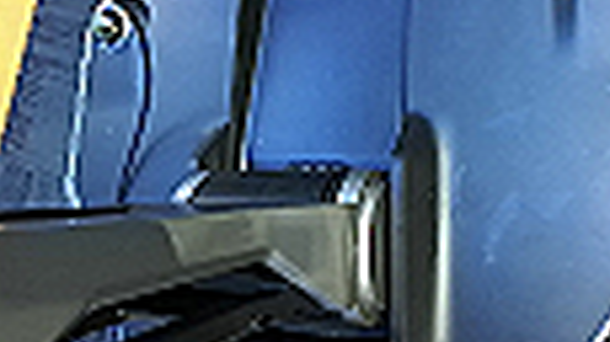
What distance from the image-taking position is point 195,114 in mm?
545

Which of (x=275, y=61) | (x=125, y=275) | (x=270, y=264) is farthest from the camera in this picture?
(x=275, y=61)

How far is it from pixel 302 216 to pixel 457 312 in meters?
0.182

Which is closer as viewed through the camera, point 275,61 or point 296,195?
point 296,195

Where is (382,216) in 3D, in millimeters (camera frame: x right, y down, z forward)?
(64, 37, 378)

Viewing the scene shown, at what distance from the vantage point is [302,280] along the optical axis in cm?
30.8

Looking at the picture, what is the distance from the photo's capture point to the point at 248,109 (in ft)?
1.773

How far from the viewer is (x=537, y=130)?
38.1 cm

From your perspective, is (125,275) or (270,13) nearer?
(125,275)

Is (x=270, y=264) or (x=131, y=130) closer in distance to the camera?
(x=270, y=264)

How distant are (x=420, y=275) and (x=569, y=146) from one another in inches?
6.47

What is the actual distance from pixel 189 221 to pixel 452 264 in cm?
25.7

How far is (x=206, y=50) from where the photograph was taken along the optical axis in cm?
55.2

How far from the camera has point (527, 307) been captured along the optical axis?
36.6 cm

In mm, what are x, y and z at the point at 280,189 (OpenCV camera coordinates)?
(-19, 15, 383)

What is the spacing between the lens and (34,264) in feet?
0.533

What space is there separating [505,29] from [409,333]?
0.922 ft

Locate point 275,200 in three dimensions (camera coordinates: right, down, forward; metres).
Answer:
(-0.023, 0.024, 0.375)

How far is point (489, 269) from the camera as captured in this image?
15.03 inches

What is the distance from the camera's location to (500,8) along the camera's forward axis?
40.8 cm

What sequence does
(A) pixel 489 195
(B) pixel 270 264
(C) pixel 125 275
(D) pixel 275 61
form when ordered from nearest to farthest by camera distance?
(C) pixel 125 275, (B) pixel 270 264, (A) pixel 489 195, (D) pixel 275 61

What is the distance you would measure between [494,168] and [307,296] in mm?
197

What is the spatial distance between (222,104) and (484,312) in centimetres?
34.5
